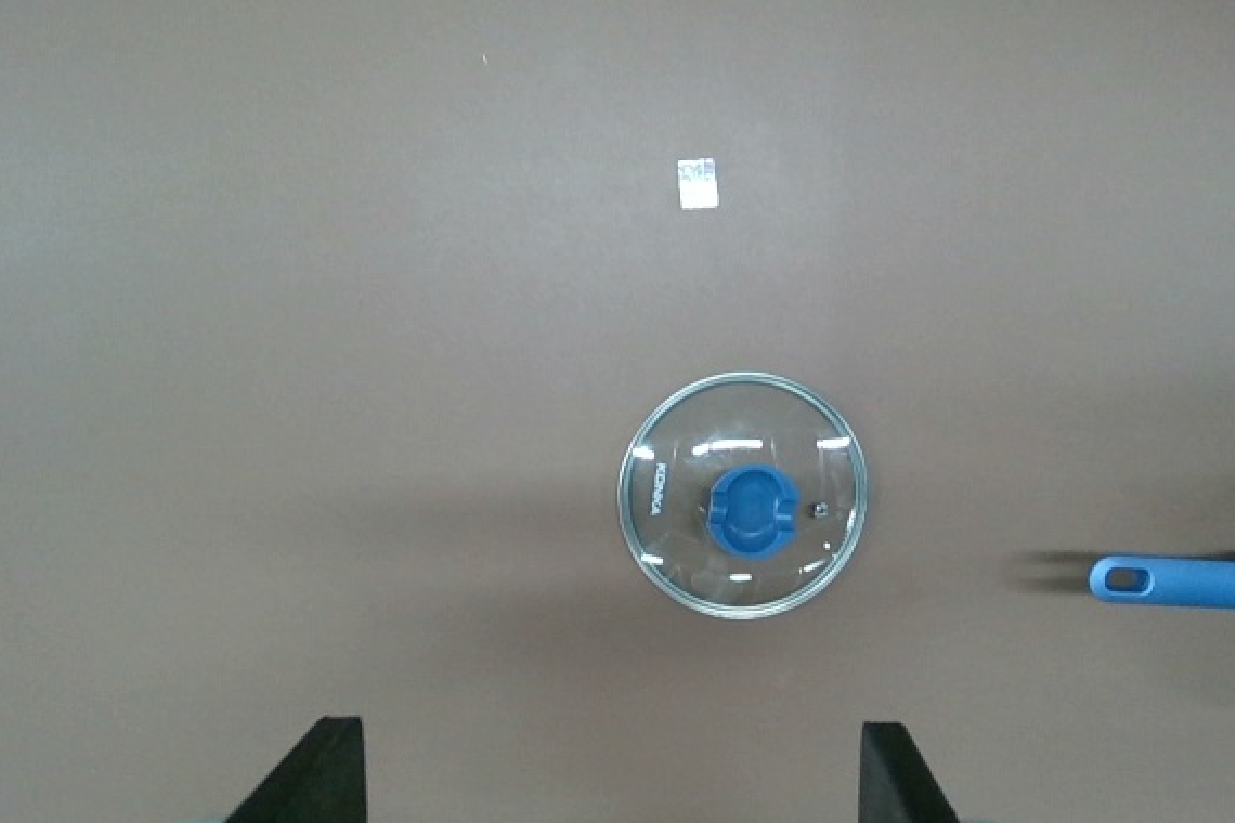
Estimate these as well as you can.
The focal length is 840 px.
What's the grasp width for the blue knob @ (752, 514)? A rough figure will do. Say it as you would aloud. Five centimetres.
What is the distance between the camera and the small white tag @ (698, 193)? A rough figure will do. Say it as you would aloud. Fifty-six centimetres.
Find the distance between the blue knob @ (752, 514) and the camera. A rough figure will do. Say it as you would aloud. Fifty-four centimetres.
